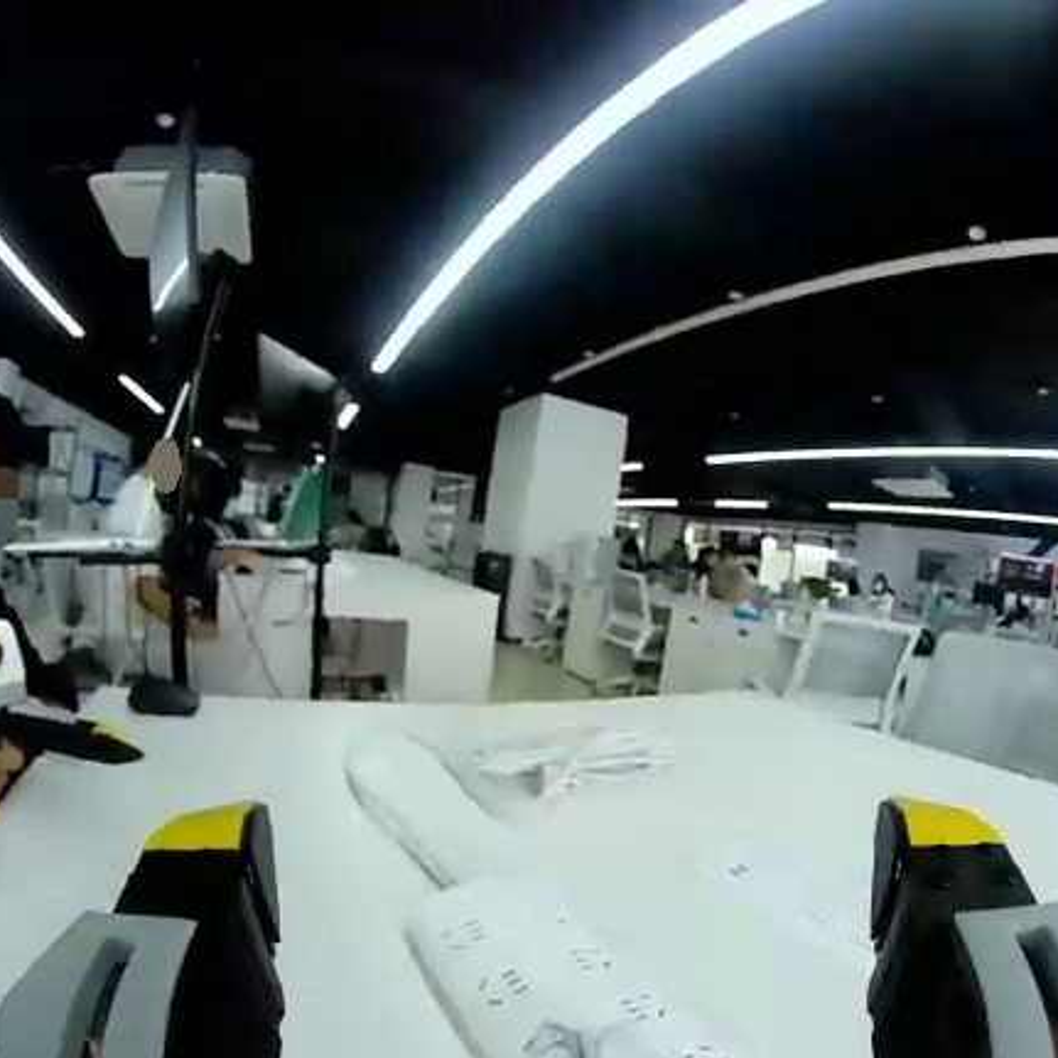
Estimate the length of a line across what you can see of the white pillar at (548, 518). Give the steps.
Actual size ≈ 132.4 cm
Edges: (486, 510), (613, 527)
Size in pixels = √((613 - 486)² + (527 - 510)²) = 128 px
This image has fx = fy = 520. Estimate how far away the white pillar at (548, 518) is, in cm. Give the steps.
Depth = focal length · actual size / size in pixels = 520 · 132.4 / 128 = 537.9 cm
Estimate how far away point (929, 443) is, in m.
3.83
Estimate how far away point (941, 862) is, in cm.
6.9
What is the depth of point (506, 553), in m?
5.04
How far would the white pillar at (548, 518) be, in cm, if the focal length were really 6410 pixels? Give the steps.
Depth = focal length · actual size / size in pixels = 6410 · 132.4 / 128 = 6630.3 cm
